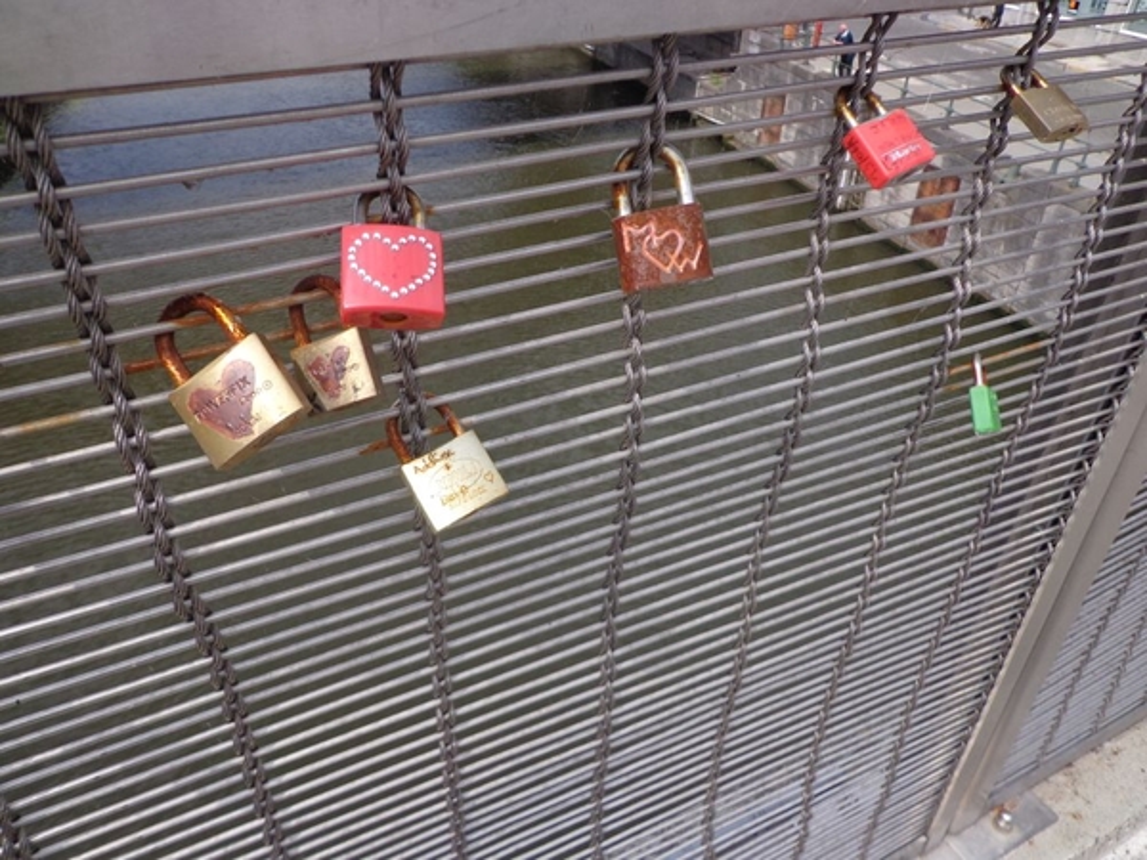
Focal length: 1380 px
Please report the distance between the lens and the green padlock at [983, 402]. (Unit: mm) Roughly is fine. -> 857
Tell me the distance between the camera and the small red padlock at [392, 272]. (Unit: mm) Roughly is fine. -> 586
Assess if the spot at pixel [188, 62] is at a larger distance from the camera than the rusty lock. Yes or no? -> No
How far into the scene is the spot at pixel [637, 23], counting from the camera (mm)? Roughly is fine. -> 617
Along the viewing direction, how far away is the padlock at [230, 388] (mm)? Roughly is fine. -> 602
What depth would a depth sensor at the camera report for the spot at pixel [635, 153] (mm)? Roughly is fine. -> 662
